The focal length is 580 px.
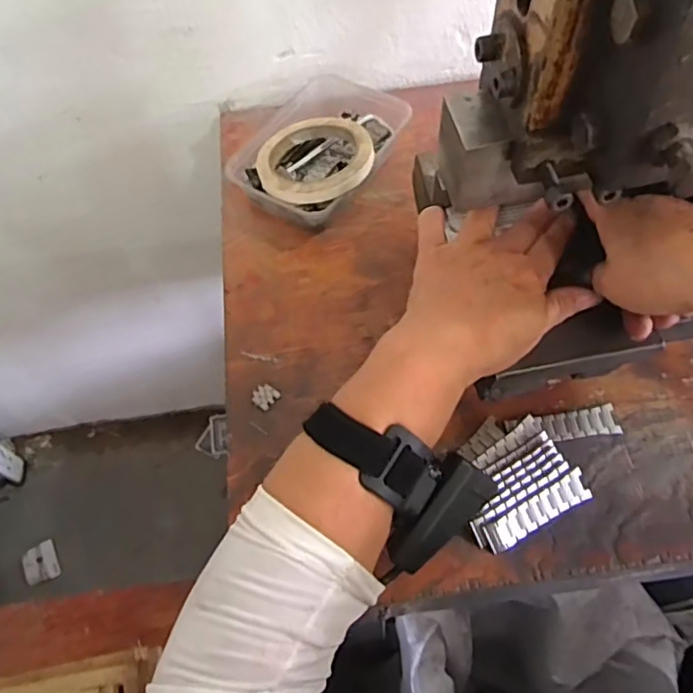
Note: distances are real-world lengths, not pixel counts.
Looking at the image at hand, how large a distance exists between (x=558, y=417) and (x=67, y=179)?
2.002 ft

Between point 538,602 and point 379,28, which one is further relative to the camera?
point 538,602

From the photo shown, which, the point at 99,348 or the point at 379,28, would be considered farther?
the point at 99,348

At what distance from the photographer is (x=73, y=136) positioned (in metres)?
0.635

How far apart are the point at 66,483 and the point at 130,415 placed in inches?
7.48

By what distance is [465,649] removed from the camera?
75.4cm

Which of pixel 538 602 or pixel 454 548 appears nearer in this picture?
pixel 454 548

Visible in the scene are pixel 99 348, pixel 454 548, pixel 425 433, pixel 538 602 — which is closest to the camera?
pixel 425 433

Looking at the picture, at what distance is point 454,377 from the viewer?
1.019ft

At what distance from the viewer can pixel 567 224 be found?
377mm

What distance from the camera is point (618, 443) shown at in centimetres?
41.3

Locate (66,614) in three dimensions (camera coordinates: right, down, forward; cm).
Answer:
(-27.9, 26.7, 57.8)

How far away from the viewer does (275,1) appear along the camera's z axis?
21.52 inches

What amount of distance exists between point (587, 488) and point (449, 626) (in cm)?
40.2

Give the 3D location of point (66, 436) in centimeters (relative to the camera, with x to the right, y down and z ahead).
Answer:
(-58.7, 18.7, 121.2)

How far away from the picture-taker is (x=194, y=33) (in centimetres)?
56.6

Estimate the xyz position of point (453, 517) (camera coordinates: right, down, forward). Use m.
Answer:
(0.059, 0.095, 0.321)

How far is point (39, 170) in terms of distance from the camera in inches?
26.40

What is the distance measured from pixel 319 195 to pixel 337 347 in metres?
0.131

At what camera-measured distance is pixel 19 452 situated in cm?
118.5

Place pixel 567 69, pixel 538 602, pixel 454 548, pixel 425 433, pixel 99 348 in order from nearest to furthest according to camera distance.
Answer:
pixel 567 69 < pixel 425 433 < pixel 454 548 < pixel 538 602 < pixel 99 348

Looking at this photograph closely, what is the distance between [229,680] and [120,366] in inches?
36.00

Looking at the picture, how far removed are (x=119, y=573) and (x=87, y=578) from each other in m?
0.058
